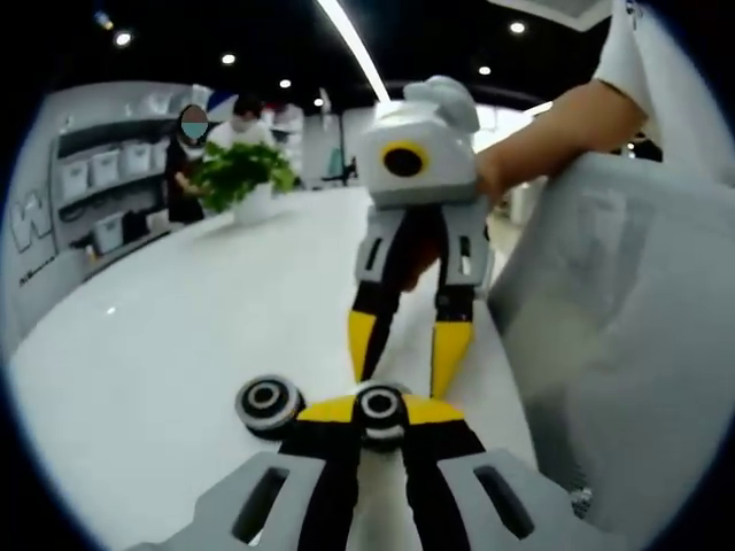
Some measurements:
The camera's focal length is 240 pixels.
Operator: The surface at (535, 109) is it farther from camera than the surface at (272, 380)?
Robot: Yes
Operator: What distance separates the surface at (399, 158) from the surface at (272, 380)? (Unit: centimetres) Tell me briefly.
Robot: About 15 centimetres, straight-line.
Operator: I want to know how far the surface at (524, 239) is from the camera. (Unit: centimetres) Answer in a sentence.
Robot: I'd estimate 22 centimetres.
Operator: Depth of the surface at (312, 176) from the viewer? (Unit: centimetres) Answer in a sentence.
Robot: It's about 464 centimetres away.
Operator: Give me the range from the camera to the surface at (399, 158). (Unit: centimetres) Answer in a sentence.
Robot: The camera is 13 centimetres from the surface at (399, 158).
